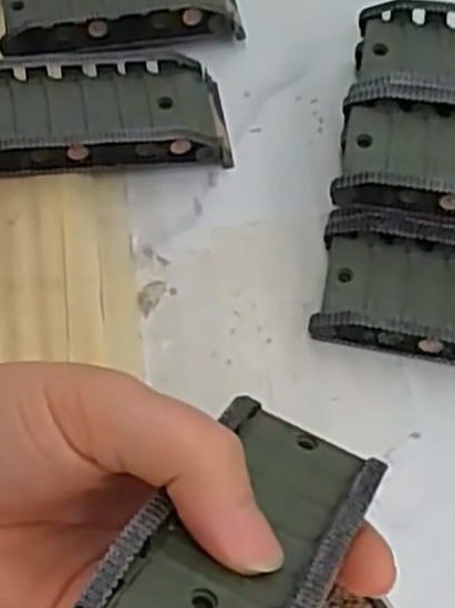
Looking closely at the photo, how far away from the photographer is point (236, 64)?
36.8cm

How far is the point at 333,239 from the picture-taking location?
32.2 centimetres

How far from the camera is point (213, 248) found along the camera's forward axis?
0.327 m

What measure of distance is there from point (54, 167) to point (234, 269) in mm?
77

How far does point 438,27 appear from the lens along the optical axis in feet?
1.146

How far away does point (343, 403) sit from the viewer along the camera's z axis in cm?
30.1

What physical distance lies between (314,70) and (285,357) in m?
0.129

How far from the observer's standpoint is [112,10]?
1.173 feet

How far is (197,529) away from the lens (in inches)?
7.59

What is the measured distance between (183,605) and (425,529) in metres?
0.122

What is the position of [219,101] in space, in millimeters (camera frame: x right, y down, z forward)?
(-4, -81, 361)

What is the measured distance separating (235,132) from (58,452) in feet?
0.619

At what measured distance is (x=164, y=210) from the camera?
331 millimetres

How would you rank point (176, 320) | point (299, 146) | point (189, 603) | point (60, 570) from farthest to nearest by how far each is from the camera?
point (299, 146) > point (176, 320) > point (60, 570) > point (189, 603)

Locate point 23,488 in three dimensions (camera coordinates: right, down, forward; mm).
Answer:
(-48, 44, 204)

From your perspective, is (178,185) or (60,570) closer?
(60,570)

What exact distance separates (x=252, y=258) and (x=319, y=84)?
0.088 meters

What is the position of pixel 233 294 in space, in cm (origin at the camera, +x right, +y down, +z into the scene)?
(0.2, -0.3, 31.7)

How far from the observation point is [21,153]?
31.5 centimetres

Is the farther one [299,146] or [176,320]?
[299,146]

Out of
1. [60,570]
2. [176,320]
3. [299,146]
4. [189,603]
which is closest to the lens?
[189,603]

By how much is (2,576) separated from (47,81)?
197 mm
